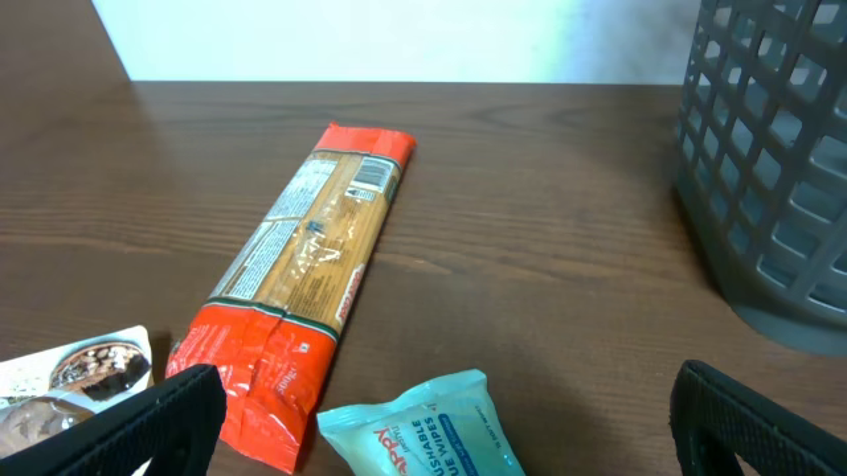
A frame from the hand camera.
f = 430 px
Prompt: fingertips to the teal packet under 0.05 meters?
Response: no

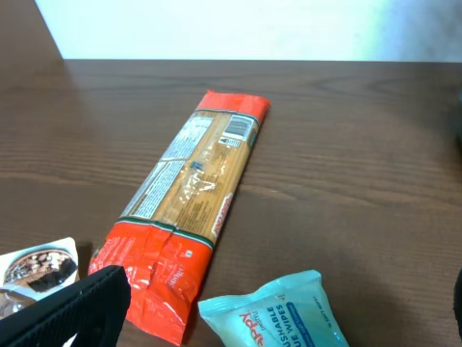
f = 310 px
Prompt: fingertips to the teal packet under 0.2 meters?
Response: yes

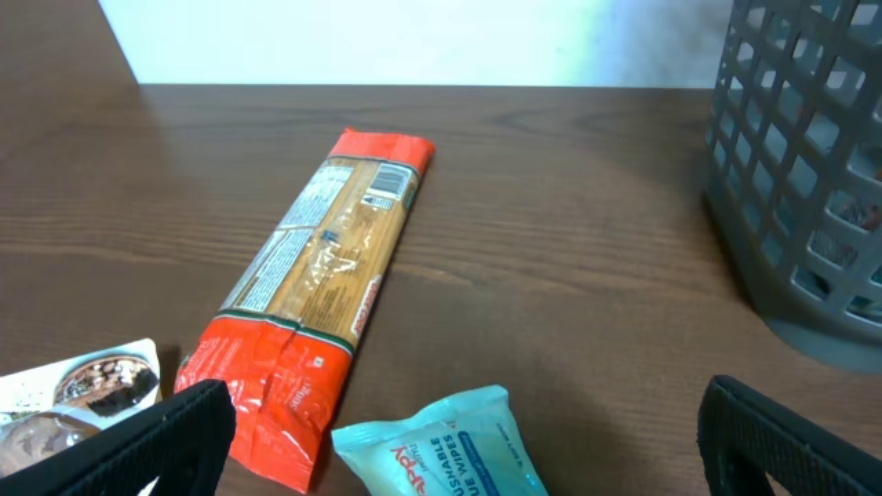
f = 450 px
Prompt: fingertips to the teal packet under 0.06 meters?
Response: no

